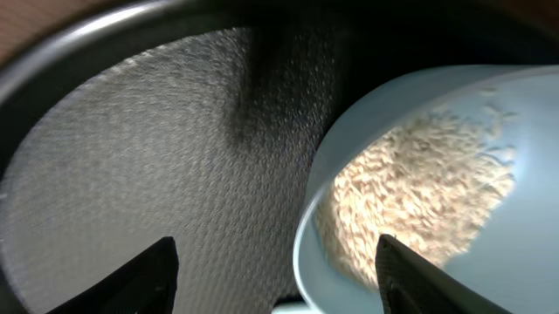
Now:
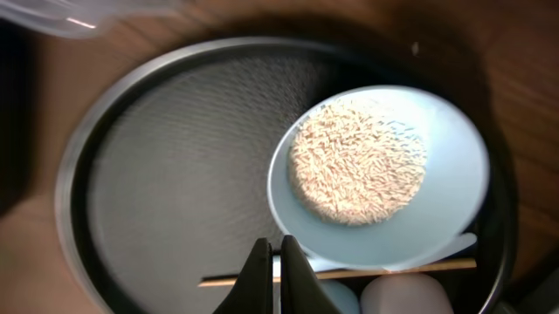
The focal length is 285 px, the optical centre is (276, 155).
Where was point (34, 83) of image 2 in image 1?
out of view
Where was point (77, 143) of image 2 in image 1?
out of view
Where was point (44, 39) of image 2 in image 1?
out of view
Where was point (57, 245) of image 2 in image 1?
out of view
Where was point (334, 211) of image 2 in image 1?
hidden
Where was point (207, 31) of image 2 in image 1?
out of view
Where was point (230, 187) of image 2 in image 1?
[229, 224]
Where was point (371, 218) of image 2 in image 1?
hidden
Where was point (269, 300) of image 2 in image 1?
on the gripper
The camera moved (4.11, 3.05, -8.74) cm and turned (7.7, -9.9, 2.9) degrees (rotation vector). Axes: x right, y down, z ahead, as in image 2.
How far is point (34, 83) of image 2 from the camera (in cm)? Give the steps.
Match in image 1: out of view, so can't triangulate
Depth by eye ≈ 21.3 cm
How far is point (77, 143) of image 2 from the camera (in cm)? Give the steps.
Match in image 1: out of view, so can't triangulate
Depth by eye ≈ 22.3 cm
